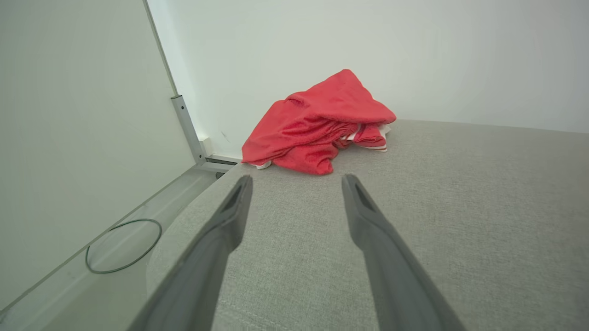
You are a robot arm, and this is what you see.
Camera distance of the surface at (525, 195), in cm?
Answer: The depth is 25.0 centimeters.
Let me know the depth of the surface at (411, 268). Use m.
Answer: I'd say 0.065 meters.
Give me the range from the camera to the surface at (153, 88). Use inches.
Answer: Estimated at 30.6 inches.
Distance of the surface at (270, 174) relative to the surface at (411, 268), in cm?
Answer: About 31.3 centimeters, straight-line.
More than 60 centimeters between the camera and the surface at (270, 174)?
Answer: no
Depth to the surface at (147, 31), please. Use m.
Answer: The camera is 0.730 meters from the surface at (147, 31).
